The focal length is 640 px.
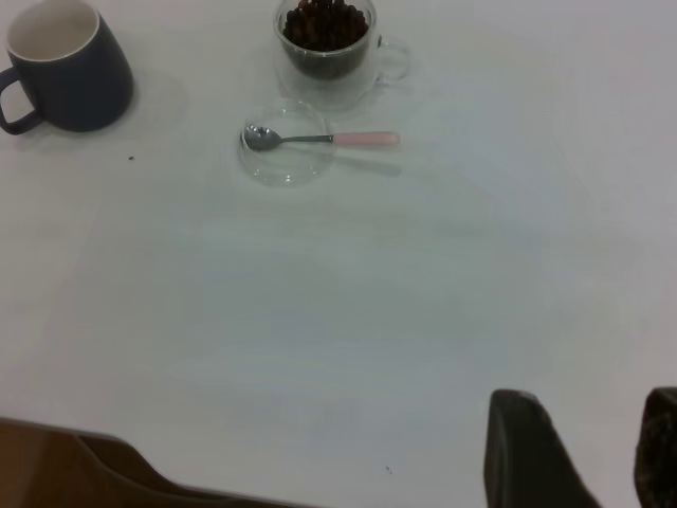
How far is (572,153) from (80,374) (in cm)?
44.1

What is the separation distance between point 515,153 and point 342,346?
0.767 ft

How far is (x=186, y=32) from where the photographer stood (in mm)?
641

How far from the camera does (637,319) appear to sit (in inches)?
19.36

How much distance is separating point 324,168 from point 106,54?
0.206 metres

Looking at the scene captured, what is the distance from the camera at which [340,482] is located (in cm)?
44.1

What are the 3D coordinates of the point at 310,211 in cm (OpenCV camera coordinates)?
(-1.9, -4.2, 54.3)

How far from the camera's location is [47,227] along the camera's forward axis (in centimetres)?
54.1

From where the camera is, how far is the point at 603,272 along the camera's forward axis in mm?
510

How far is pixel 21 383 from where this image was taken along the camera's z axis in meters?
0.479

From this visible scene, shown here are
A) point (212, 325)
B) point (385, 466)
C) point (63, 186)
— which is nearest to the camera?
point (385, 466)

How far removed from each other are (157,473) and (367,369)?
0.169 meters

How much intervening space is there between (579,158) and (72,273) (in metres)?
0.435

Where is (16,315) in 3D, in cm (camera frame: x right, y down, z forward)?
(-24.5, 4.3, 50.4)

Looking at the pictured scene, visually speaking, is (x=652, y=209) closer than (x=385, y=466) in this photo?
No

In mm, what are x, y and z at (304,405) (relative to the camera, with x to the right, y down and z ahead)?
(-21, 105, 466)

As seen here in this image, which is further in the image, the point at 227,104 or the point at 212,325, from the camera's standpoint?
the point at 227,104

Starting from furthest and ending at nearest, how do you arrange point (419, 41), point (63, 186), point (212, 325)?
point (419, 41) > point (63, 186) > point (212, 325)

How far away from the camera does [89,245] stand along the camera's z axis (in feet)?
1.744

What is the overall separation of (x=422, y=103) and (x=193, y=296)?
0.273 m

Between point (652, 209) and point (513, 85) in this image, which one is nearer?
point (652, 209)

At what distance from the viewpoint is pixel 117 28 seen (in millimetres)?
646

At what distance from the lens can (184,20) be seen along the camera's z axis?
0.649 metres
